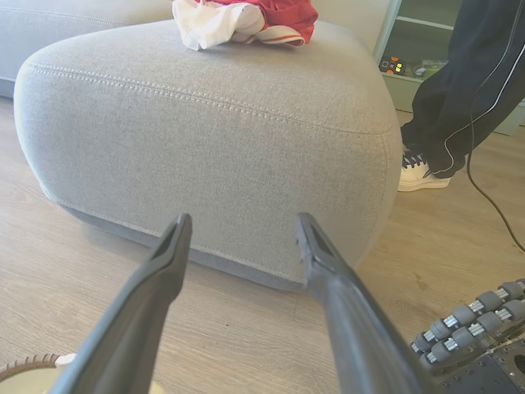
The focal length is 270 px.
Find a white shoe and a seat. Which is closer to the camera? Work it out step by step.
White shoe: pixel (420, 175), depth ≈ 83.9 cm
Seat: pixel (210, 137), depth ≈ 30.5 cm
Compare the depths: 30.5 < 83.9
Closer to the camera: seat
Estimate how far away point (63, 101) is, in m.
0.339
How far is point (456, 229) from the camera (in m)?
0.727
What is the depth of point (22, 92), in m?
0.355
